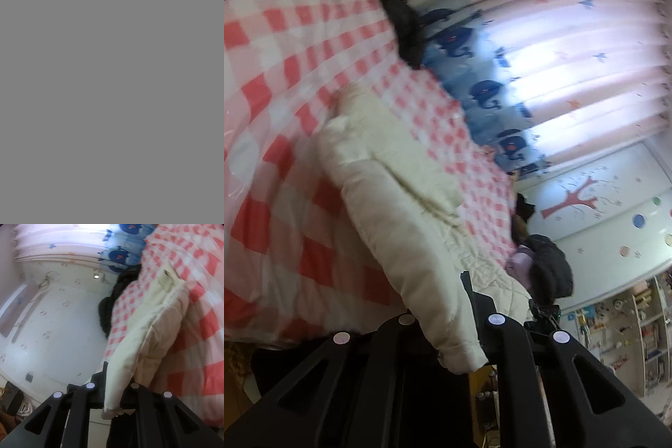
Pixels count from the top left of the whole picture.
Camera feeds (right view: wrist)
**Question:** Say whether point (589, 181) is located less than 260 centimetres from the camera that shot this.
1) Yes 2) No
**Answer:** 1

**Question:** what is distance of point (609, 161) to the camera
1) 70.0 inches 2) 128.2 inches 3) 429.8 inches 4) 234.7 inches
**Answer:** 1

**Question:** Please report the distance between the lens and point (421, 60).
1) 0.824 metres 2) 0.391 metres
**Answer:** 1

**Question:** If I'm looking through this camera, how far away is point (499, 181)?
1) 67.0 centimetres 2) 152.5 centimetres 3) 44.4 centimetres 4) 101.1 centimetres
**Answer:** 2

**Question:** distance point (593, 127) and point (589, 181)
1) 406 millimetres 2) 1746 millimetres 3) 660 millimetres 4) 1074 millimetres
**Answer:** 3

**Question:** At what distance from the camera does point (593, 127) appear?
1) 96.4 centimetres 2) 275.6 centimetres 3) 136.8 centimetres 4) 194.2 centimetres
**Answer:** 3

